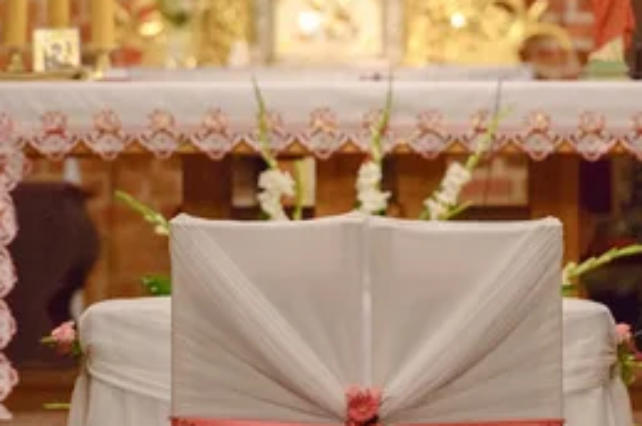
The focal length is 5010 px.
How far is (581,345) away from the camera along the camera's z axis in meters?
11.5

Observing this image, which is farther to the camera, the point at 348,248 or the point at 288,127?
the point at 288,127

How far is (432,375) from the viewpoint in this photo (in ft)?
35.3

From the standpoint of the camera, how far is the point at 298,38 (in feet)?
51.7

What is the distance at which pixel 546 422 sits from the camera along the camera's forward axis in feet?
35.5

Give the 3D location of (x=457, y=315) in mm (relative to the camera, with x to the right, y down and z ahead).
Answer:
(293, 221, 10786)

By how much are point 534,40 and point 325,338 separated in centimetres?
871

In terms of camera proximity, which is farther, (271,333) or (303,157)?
(303,157)

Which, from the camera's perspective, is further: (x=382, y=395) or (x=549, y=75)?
(x=549, y=75)

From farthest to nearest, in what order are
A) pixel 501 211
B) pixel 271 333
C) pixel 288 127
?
pixel 501 211
pixel 288 127
pixel 271 333

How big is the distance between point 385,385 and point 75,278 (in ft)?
23.6

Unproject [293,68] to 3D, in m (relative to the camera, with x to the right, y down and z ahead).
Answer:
(-0.08, -0.45, 15.56)

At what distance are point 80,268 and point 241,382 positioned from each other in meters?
7.22

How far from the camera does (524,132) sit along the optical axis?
1389cm

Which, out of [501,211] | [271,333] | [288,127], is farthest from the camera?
[501,211]

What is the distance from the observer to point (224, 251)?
35.2ft

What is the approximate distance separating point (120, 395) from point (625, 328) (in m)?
1.18

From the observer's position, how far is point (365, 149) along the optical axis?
13988 millimetres

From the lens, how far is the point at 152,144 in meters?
13.9

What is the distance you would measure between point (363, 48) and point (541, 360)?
4917mm

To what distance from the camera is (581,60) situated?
19.3 m

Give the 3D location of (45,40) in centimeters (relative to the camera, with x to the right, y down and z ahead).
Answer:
(-80, -50, 1467)

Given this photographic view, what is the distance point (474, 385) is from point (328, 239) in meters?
0.45
